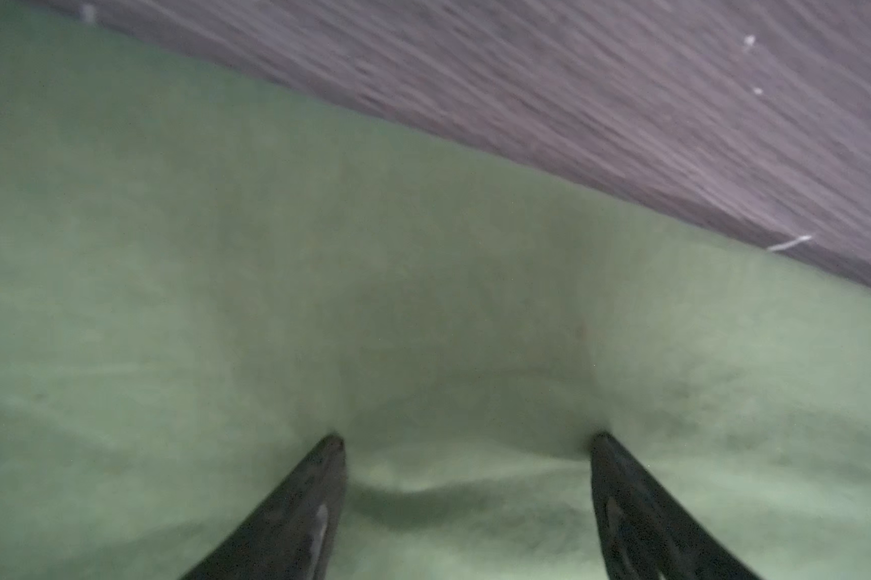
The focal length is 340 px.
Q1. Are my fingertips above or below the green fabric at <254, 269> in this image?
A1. below

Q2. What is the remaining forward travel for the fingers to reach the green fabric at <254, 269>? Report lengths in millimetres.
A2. 15 millimetres

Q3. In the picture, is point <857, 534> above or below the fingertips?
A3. below

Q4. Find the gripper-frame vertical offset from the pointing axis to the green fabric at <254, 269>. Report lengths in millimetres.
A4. 49 millimetres up

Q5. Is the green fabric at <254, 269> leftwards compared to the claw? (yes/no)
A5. yes

